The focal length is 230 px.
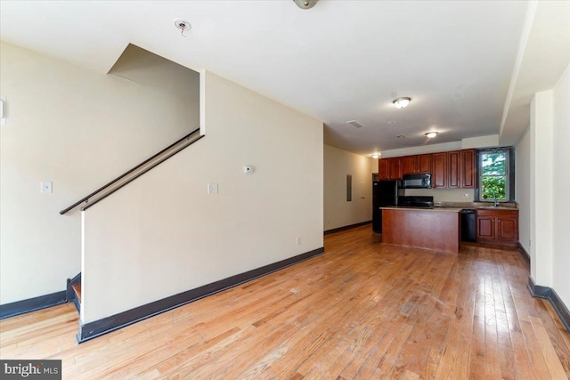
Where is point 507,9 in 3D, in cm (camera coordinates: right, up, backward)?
(174, 142, -181)

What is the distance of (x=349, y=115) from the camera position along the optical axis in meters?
4.33

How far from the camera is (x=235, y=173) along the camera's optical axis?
10.3ft

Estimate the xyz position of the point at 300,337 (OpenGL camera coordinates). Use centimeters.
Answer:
(13, -126, -197)

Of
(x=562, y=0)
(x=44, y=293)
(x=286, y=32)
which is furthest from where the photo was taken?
(x=44, y=293)

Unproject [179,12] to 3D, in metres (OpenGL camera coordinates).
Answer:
(-0.87, 1.47, -1.91)

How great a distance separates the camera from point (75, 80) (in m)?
2.72

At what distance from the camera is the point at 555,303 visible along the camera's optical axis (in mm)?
2449

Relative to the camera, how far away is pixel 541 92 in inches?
109

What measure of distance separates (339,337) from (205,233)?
1.82 metres

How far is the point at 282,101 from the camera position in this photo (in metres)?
3.74

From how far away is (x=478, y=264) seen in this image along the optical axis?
393cm

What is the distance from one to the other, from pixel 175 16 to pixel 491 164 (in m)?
7.39

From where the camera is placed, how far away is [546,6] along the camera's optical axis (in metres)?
1.52

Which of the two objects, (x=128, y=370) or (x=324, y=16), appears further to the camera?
(x=324, y=16)

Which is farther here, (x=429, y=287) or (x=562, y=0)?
(x=429, y=287)

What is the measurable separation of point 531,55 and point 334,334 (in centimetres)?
304

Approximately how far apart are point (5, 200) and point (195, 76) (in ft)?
9.20

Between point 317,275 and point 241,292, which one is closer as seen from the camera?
point 241,292

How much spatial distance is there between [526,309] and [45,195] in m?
5.31

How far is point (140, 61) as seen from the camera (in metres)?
3.16

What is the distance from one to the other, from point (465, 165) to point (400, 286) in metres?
4.79

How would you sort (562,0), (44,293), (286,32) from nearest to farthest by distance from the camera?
(562,0) → (286,32) → (44,293)
